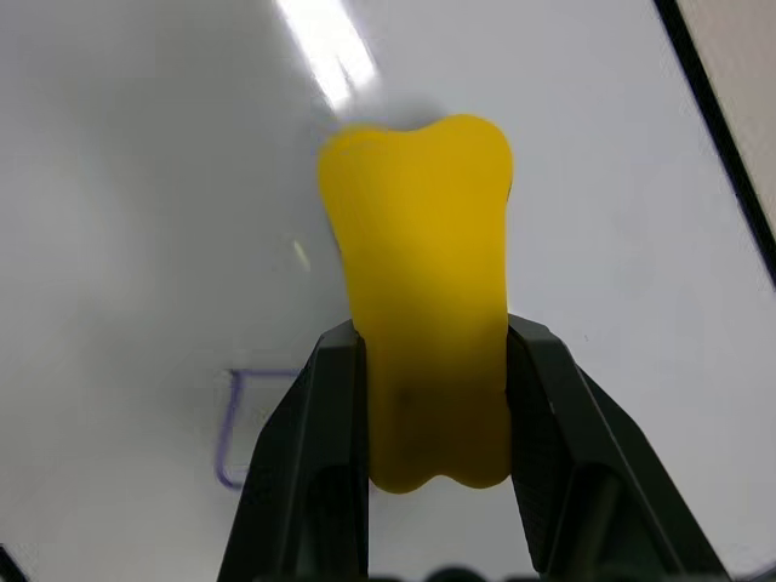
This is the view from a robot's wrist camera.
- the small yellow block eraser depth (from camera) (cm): 8.1
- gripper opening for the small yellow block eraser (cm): 2.6
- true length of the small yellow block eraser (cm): 5.9
